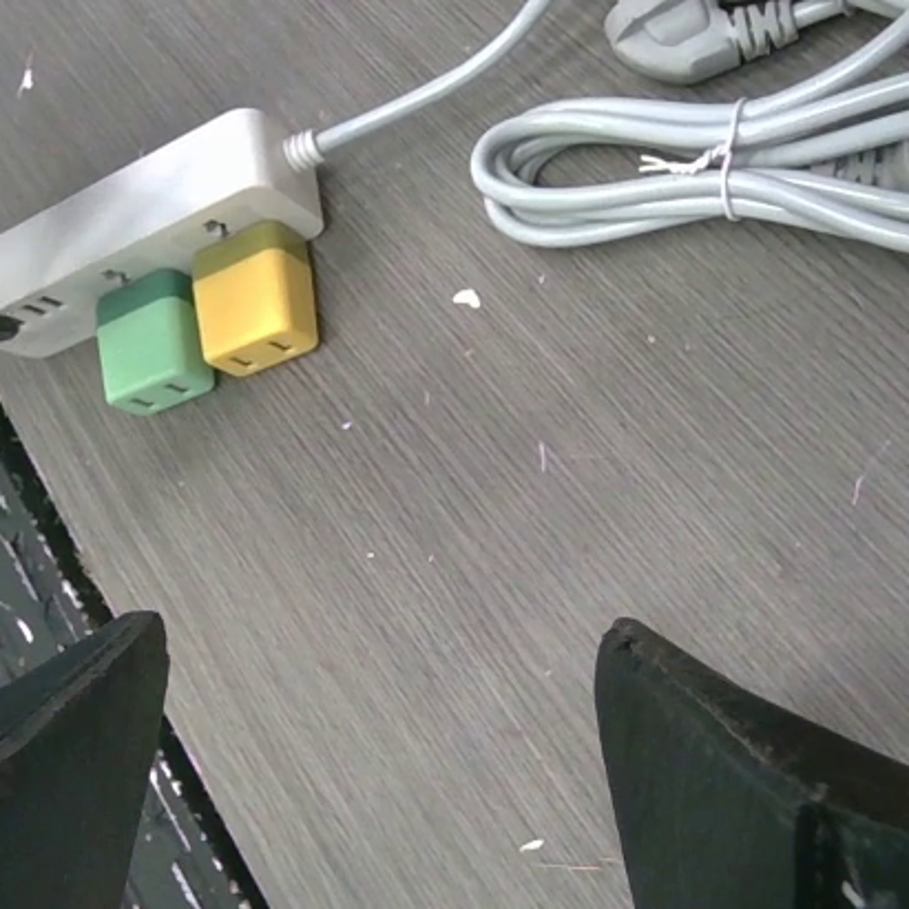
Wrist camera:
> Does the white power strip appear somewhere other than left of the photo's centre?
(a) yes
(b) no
b
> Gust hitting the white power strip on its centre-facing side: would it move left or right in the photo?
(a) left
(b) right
a
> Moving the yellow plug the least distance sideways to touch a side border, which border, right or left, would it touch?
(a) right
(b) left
b
